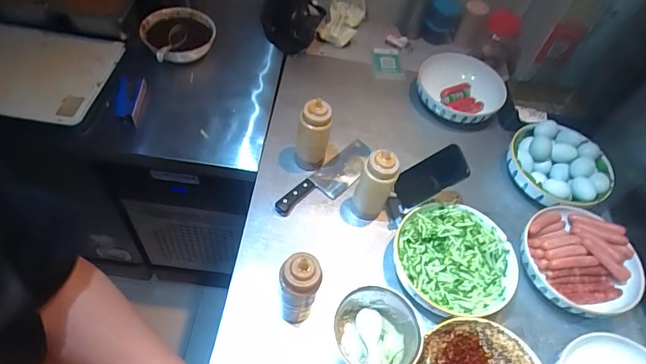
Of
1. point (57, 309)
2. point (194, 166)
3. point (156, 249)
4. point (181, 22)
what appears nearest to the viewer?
point (57, 309)

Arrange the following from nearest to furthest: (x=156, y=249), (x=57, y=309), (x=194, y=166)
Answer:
(x=57, y=309)
(x=194, y=166)
(x=156, y=249)

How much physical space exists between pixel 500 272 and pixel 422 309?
17.8 cm

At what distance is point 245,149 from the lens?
959 millimetres

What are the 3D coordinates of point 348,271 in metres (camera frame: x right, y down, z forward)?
(0.049, 0.175, 0.823)

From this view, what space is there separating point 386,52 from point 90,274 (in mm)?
954

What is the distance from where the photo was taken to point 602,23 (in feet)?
3.343

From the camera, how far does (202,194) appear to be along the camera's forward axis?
3.310 feet

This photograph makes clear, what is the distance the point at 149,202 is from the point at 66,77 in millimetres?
341

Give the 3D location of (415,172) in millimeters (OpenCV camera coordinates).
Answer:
(183, -18, 835)

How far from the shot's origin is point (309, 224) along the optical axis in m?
0.852

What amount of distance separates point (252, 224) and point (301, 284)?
0.836 ft

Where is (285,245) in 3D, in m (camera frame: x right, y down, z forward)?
(-0.073, 0.125, 0.822)

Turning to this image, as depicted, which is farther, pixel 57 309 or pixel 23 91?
pixel 23 91

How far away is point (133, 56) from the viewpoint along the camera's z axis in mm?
1088

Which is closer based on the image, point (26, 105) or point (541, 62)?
point (26, 105)

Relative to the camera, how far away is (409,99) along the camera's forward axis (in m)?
1.067

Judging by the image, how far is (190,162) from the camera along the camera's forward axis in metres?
0.889

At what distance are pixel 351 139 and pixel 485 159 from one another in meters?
0.337

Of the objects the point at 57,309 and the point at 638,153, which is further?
the point at 638,153

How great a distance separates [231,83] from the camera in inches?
41.32

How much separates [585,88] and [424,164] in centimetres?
61.6

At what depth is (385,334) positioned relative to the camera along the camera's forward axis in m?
0.738
